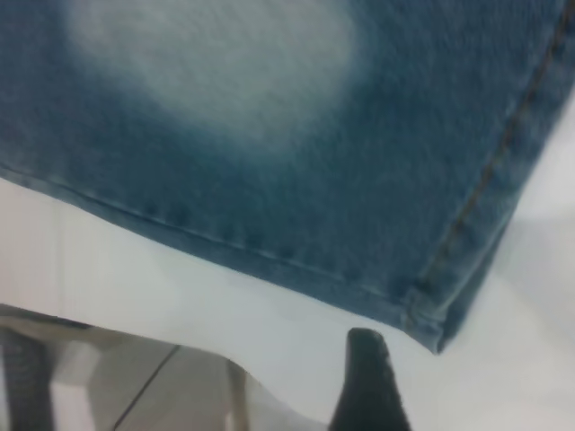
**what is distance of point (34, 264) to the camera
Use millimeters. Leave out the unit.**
388

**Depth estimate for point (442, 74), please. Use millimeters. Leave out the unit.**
221

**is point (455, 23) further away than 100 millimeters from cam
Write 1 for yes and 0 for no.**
1

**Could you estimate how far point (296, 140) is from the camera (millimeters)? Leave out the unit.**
259

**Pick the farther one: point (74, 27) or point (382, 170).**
point (74, 27)

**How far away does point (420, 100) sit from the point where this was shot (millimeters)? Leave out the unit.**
227

